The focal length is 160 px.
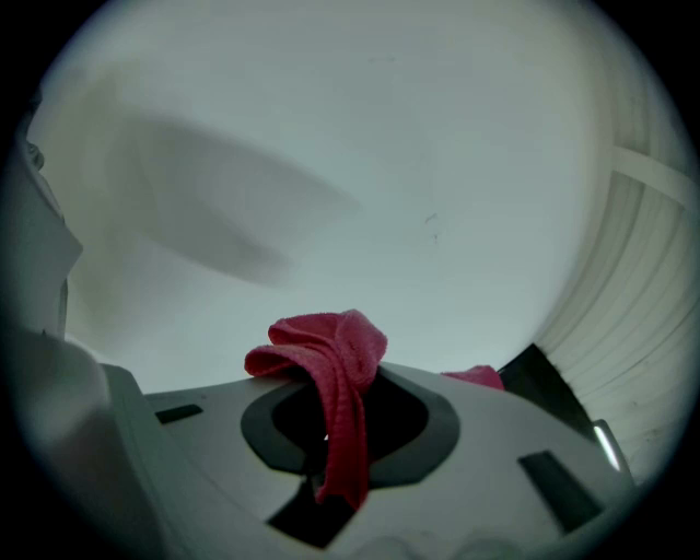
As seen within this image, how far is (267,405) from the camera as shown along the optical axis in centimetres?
5.3

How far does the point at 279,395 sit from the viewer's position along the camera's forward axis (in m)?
0.06

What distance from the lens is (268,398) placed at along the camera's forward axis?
56 millimetres

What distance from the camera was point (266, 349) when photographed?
8.3cm

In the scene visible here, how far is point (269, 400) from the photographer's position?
0.181 feet

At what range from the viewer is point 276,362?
86 millimetres
